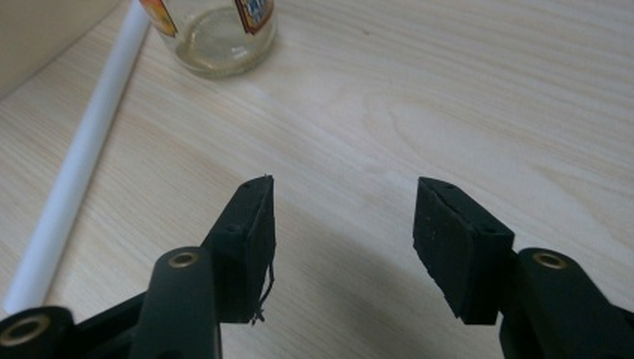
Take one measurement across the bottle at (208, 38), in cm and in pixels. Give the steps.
Physical span ≈ 5.4 cm
Edge pixels: (163, 38), (272, 38)
Span in pixels = 272 − 163 = 109 px
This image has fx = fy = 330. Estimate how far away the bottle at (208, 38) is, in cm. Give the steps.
Depth = focal length × physical span ÷ span in pixels = 330 × 5.4 ÷ 109 = 16.3 cm
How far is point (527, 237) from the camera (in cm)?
12.7
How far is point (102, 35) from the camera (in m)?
0.205
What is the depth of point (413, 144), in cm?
15.0
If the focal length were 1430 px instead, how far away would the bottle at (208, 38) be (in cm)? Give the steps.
Depth = focal length × physical span ÷ span in pixels = 1430 × 5.4 ÷ 109 = 70.8 cm
